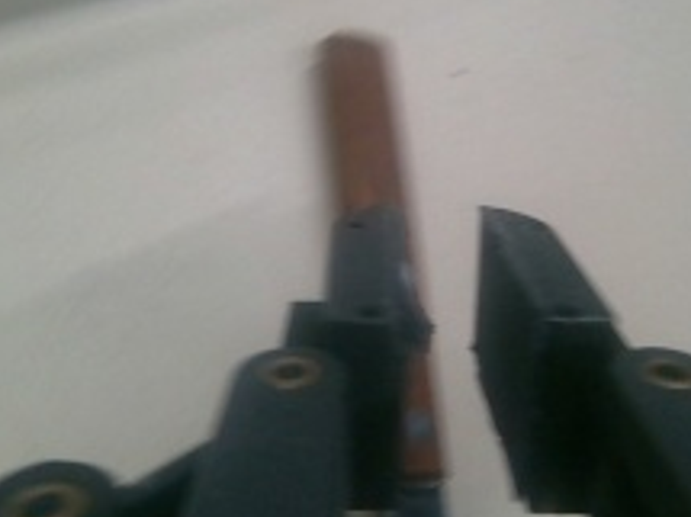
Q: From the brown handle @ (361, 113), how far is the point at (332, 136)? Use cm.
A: Straight-line distance, the brown handle @ (361, 113) to the point at (332, 136): 1.0 centimetres.
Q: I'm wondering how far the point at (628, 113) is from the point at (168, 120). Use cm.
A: The point at (168, 120) and the point at (628, 113) are 13.2 centimetres apart.
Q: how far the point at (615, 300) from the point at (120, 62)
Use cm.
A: The direct distance between the point at (615, 300) and the point at (120, 62) works out to 12.7 centimetres.
